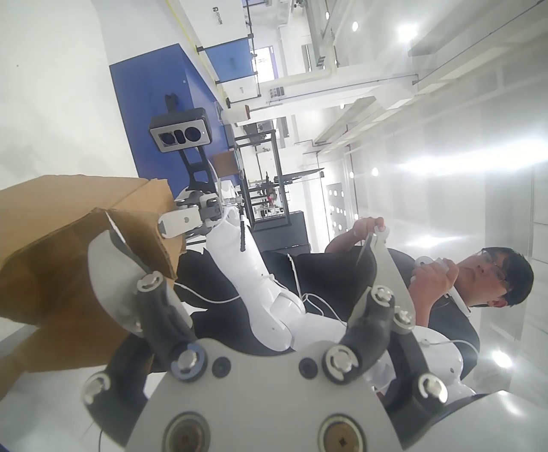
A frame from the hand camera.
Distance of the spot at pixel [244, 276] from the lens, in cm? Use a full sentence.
The depth of the spot at pixel [244, 276] is 44 cm.
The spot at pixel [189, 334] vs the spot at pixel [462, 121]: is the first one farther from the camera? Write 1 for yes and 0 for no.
0
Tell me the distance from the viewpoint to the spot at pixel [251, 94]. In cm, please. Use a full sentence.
From the viewpoint of this photo, the spot at pixel [251, 94] is 573 cm away.
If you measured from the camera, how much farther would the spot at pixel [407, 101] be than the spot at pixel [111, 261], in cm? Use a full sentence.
Relative to the spot at pixel [111, 261], the spot at pixel [407, 101] is further back by 477 cm.
